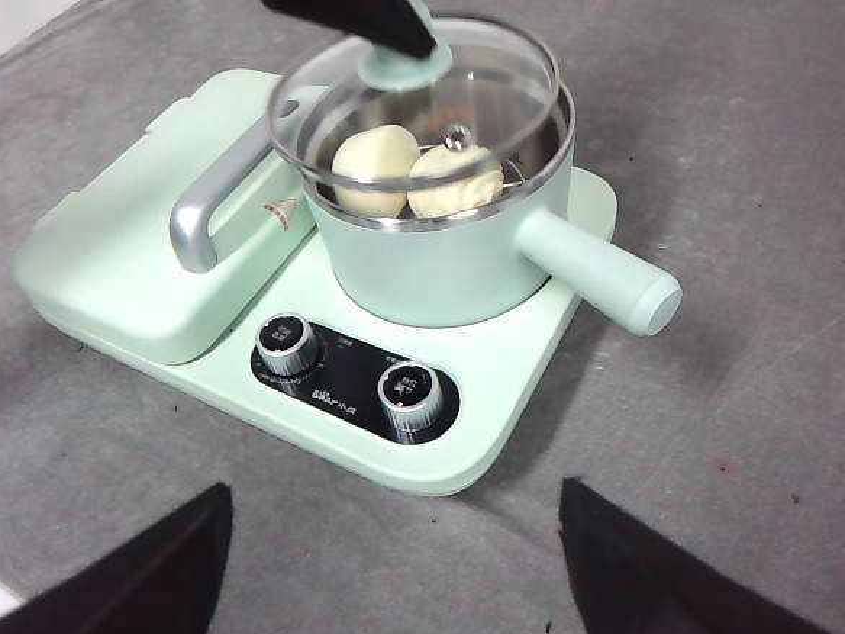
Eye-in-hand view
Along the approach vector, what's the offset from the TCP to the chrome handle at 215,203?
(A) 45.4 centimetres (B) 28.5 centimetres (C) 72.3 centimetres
B
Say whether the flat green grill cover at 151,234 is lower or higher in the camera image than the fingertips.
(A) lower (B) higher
B
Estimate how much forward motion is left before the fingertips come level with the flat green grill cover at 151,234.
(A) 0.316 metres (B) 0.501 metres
A
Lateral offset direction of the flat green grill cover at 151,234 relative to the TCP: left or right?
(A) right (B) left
B
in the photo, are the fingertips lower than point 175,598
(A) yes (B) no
B
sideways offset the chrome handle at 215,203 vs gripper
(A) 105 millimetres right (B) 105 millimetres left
B
